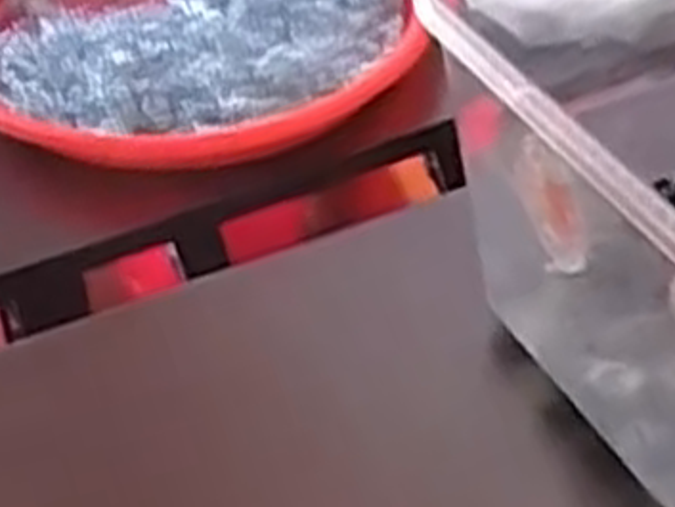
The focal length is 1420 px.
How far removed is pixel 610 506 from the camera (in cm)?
52.8

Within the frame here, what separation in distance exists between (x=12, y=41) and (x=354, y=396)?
252 millimetres

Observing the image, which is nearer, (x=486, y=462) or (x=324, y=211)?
(x=486, y=462)

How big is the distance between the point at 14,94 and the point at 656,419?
33.5 centimetres

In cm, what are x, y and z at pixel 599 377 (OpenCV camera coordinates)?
(8.6, 4.1, 47.4)

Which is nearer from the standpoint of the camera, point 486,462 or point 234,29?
point 486,462

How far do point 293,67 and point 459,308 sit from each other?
148mm

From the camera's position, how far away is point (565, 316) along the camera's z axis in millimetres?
514

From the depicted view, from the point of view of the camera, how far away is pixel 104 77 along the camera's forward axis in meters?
0.64

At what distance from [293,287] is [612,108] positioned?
0.19 meters

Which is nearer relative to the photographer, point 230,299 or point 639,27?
point 230,299

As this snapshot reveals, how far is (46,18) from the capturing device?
2.198 ft

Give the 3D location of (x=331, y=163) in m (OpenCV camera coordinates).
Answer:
(-0.003, -0.040, 0.631)

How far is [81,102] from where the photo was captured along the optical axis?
63.0 cm

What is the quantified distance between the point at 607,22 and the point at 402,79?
0.300 feet

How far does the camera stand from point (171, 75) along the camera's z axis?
63.0cm

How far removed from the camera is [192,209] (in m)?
0.61

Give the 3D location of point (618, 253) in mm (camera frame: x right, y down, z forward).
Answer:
(96, 0, 492)

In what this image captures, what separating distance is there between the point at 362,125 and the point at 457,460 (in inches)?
6.60

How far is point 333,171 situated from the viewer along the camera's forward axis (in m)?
0.63

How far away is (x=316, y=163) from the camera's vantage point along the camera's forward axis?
2.053ft
